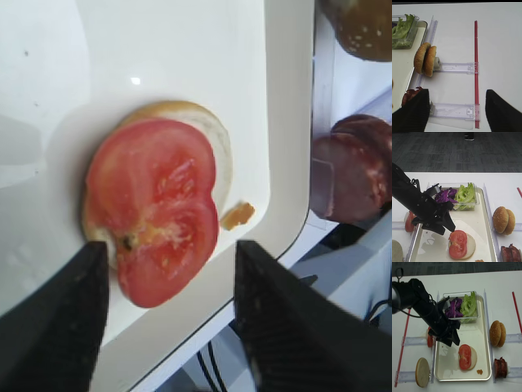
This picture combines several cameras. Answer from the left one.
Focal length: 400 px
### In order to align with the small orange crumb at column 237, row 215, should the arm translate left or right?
right

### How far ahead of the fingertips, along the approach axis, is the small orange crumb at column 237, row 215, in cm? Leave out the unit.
11.8

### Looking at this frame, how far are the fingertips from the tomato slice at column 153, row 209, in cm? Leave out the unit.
4.4

